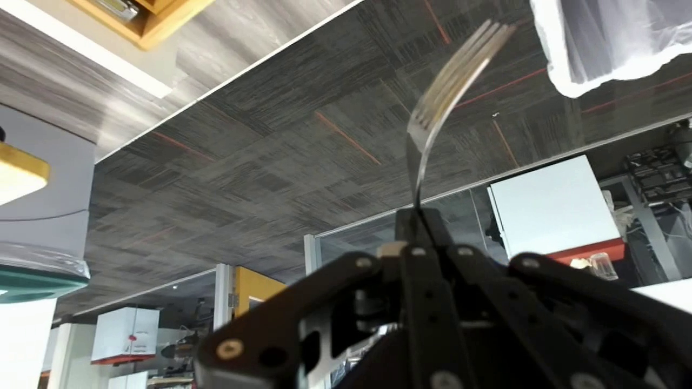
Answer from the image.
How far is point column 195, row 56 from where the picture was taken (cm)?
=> 140.2
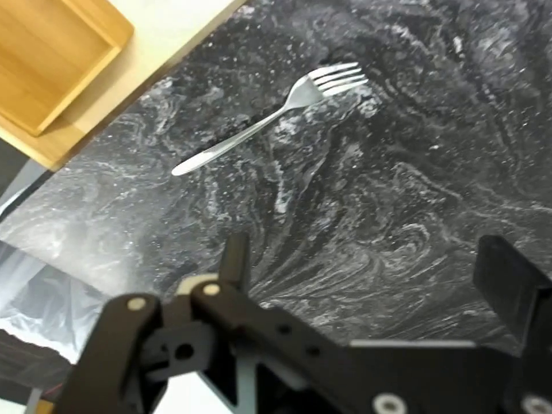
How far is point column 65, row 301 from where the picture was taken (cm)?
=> 91.8
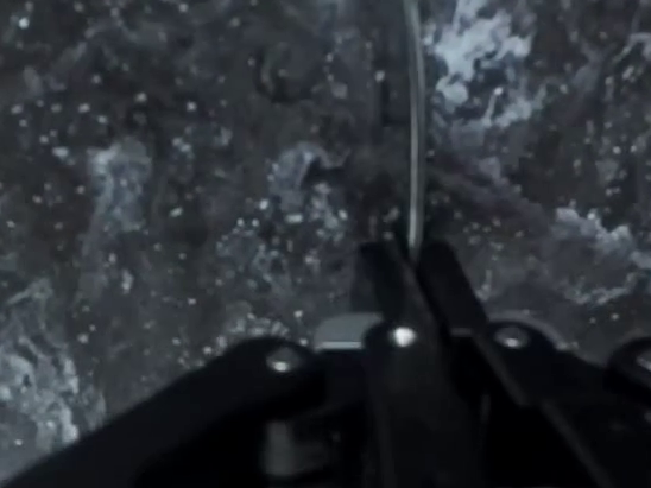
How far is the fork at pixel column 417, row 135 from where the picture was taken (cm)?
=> 16.5
